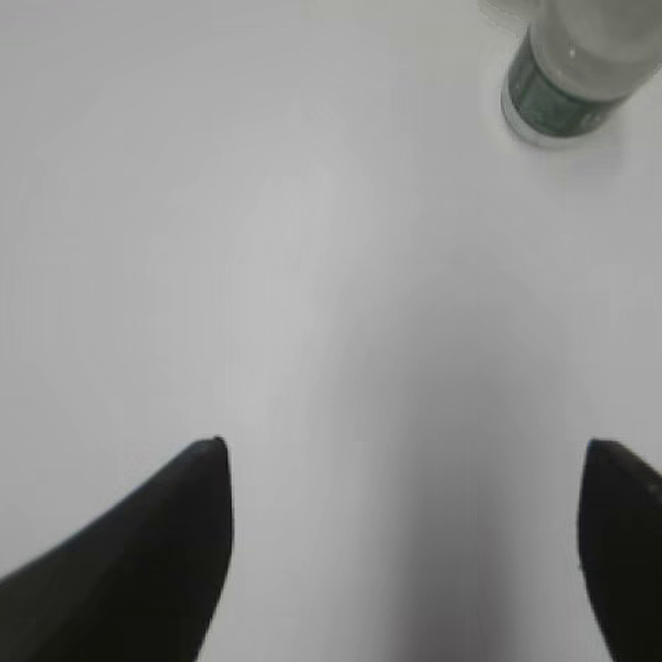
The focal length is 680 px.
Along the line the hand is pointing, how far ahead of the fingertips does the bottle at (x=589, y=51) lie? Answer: 19cm
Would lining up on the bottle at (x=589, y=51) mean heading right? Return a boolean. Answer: true
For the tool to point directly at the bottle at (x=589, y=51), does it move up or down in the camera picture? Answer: up
